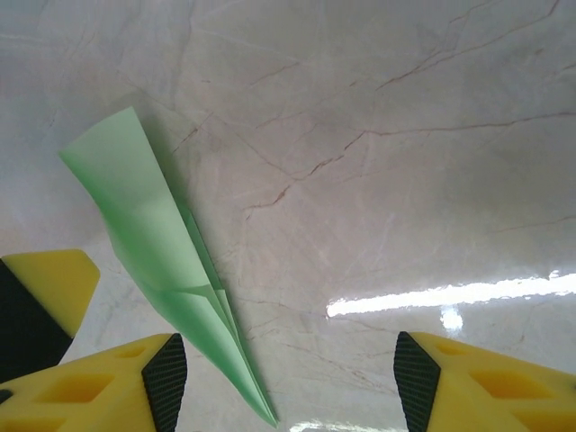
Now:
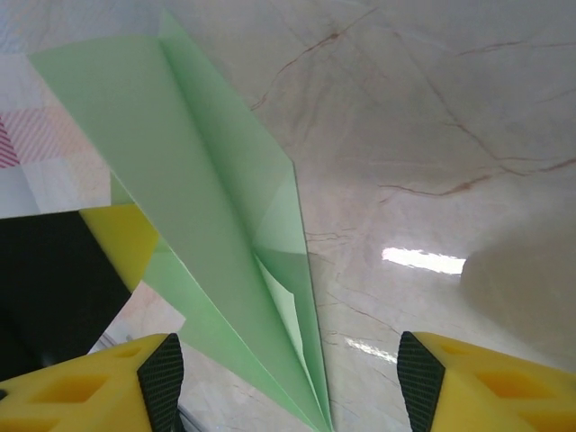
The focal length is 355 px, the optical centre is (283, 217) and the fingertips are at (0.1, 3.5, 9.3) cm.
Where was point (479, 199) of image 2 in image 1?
[291, 199]
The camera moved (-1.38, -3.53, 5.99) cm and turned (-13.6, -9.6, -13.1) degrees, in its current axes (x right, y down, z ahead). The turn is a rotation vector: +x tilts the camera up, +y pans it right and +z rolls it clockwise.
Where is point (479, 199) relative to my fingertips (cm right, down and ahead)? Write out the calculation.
In image 1: (291, 199)
Lens distortion: small
With the camera's turn undone = (291, 199) rotated by (13.6, 9.6, 13.1) degrees = (367, 121)
Disparity in x = 367 - 479 = -112 px
Pixels from centre = 367 - 283 = 84 px
Depth = (focal length * move right - pixels from centre * move ahead) / disparity = (355 * (-1.38) - 84 * 5.99) / (-112) = (-489.9 - 503.16) / (-112) = -993.06 / (-112) = 8.9 cm
Right of the camera = (x - centre x) * depth / focal length = (479 - 283) * 8.9 / 355 = 4.9 cm
Down from the camera = (y - centre y) * depth / focal length = (199 - 217) * 8.9 / 355 = -0.5 cm
Offset = (right, down, depth) - fingertips = (4.9, -0.5, 8.9) - (0.1, 3.5, 9.3) = (4.8, -4.0, -0.4) cm
Between the fingers? no
